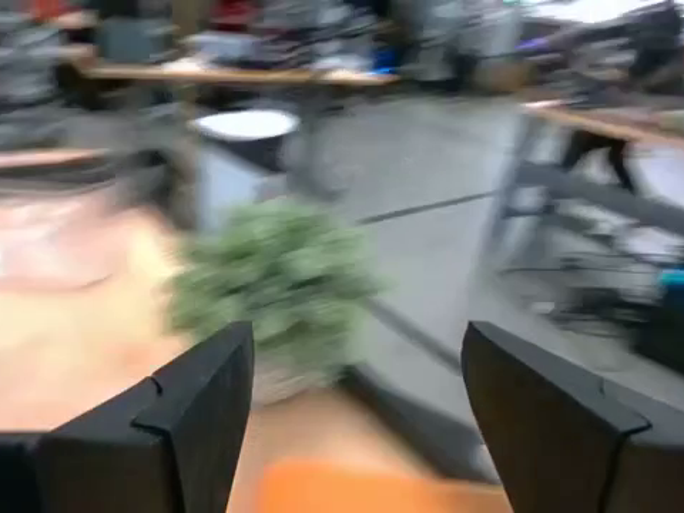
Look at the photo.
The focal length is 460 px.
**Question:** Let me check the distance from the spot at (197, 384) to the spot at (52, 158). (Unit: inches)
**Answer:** 28.4 in.

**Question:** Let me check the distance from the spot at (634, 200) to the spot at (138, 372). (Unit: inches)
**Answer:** 89.5 in.

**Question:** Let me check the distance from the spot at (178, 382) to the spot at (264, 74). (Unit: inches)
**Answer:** 101.8 in.

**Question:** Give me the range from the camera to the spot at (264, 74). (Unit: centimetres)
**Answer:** 243.1 cm.

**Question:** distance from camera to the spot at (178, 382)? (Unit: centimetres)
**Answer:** 7.1 cm.

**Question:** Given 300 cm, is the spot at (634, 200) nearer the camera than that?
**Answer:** Yes.

